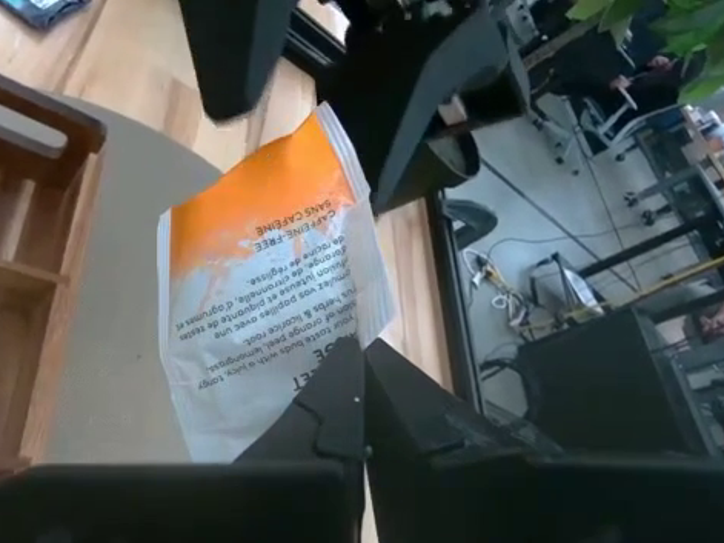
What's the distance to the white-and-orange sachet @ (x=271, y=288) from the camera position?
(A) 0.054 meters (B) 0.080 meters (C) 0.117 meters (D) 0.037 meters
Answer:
(C)
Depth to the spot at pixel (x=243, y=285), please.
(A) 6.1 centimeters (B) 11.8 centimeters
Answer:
(B)
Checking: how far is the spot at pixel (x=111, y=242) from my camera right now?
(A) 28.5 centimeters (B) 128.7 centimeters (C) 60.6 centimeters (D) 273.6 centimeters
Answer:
(A)
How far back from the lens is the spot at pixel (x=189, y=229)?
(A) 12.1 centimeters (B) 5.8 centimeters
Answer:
(A)
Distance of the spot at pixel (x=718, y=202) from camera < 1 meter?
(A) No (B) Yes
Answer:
(A)
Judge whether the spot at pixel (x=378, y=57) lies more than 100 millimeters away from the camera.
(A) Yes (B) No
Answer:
(A)
